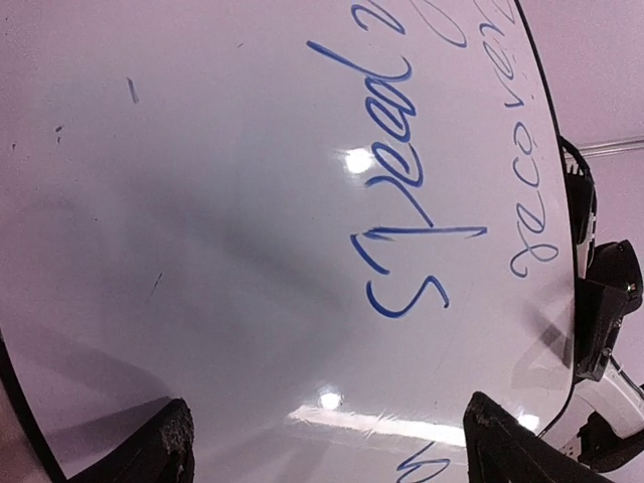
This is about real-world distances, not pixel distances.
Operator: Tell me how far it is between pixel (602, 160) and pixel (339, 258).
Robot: about 967 millimeters
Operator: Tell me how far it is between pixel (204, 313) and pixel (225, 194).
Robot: about 38 millimeters
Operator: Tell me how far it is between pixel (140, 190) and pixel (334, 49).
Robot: about 92 millimeters
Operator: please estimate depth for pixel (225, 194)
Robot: about 110 millimeters
